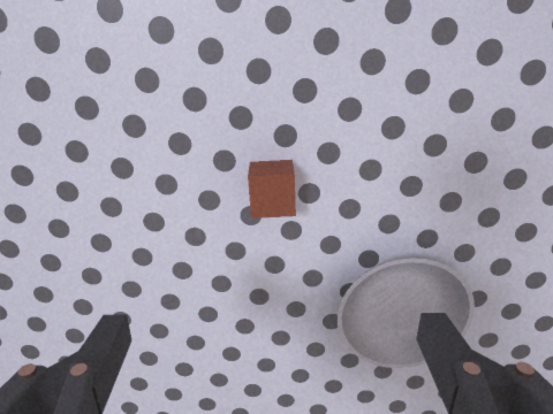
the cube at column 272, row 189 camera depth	9.6 inches
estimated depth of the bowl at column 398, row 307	12.0 inches
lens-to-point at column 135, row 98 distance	9.8 inches
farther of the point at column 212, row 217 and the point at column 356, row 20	the point at column 212, row 217
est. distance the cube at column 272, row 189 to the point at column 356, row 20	4.0 inches
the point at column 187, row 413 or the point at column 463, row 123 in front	the point at column 463, row 123
